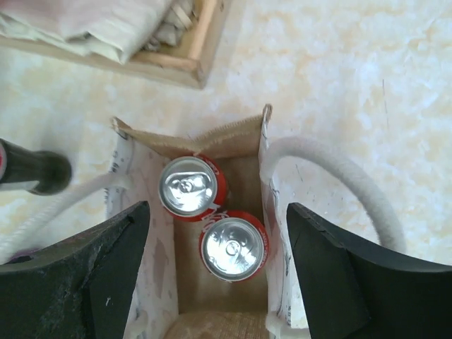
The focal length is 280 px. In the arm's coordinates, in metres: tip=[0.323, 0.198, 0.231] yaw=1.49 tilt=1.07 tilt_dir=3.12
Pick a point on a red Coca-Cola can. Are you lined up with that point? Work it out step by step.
Red Coca-Cola can: at (234, 244)
Where the gripper would land if lowered vertically: (231, 216)
Offset right in the picture ≈ 0.003 m
Offset up in the picture ≈ -0.024 m
Picture right, in the arm's axes = (cos(yaw), sin(yaw)) = (cos(1.49), sin(1.49)) = (0.081, 0.997)
Picture up, in the arm's axes = (-sin(yaw), cos(yaw)) = (-0.997, 0.081)
Move = offset right × picture right + offset up × picture up = 0.003 × (0.081, 0.997) + (-0.024) × (-0.997, 0.081) = (0.024, 0.001) m
Target = tip + move = (0.323, 0.198) + (0.024, 0.001) = (0.347, 0.199) m
Length of the move = √(0.024² + 0.001²) = 0.024 m
Lined up (within 0.02 m)? 0.024 ≥ 0.02, so no
